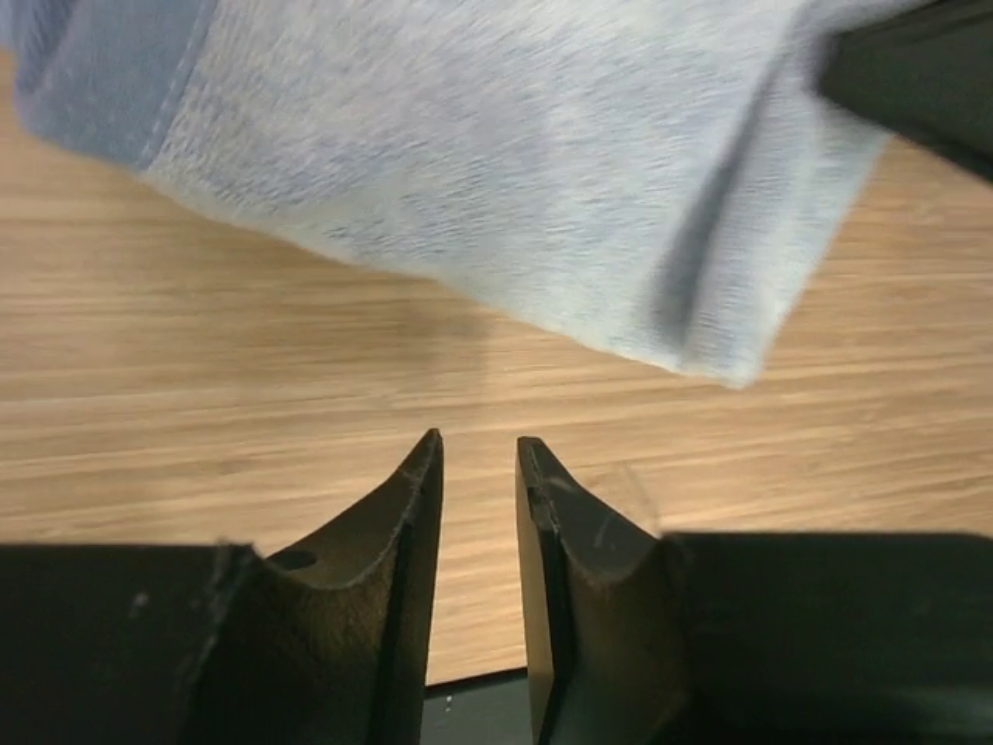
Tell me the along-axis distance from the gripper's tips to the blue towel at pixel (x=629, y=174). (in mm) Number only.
48
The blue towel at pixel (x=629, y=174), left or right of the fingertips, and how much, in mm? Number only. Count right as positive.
35
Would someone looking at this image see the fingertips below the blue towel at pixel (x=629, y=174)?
yes
